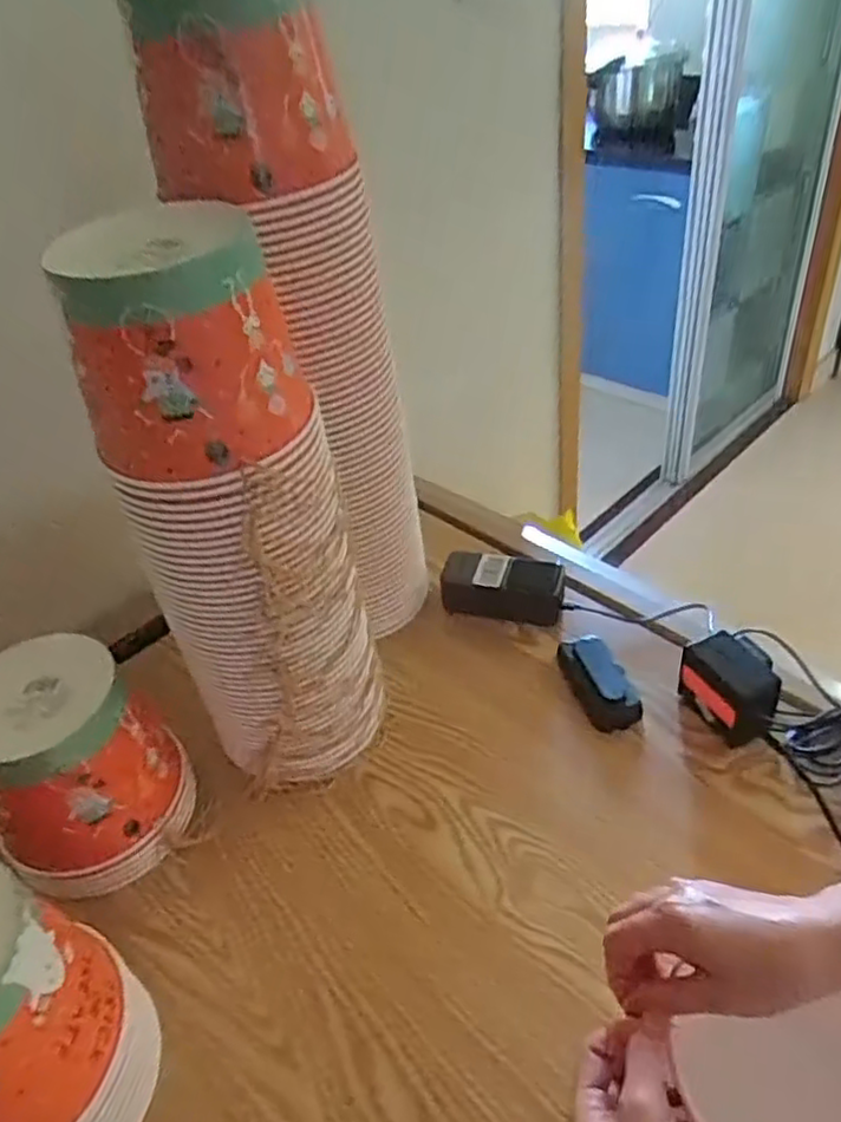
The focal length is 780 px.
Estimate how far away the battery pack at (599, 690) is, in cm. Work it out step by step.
Edge pixels: (573, 639), (627, 730)
Real size ≈ 10.4 cm
Apparent size = sqrt((627 - 573)^2 + (730 - 639)^2) = 106 px
Distance = focal length * real size / apparent size = 780 * 10.4 / 106 = 76.5 cm
